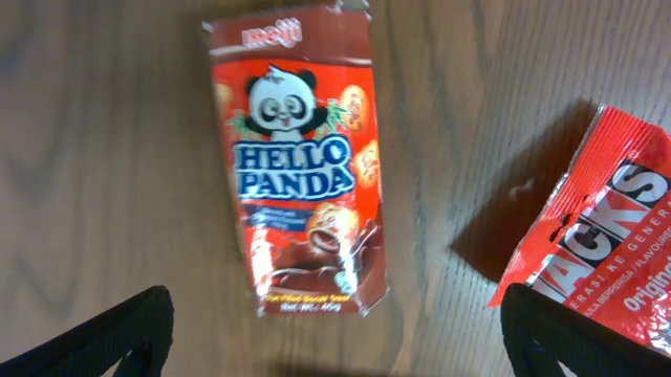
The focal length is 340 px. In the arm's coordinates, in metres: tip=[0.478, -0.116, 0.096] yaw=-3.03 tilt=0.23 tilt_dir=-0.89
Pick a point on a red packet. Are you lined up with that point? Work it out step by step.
Red packet: pixel (289, 53)
Going straight down, the gripper lands at: (349, 232)
Error right in the picture ≈ -0.026 m
Error up in the picture ≈ 0.076 m
Picture right, in the arm's axes = (cos(yaw), sin(yaw)) = (cos(-3.03), sin(-3.03)) = (-0.994, -0.111)
Picture up, in the arm's axes = (-sin(yaw), cos(yaw)) = (0.111, -0.994)
Move = error right * picture right + error up * picture up = -0.026 * (-0.994, -0.111) + 0.076 * (0.111, -0.994) = (0.034, -0.073) m
New position = tip + move = (0.478, -0.116) + (0.034, -0.073) = (0.512, -0.189) m
Distance to move = sqrt(0.034^2 + (-0.073)^2) = 0.081 m
Lined up (within 0.02 m)? 0.081 >= 0.02, so no
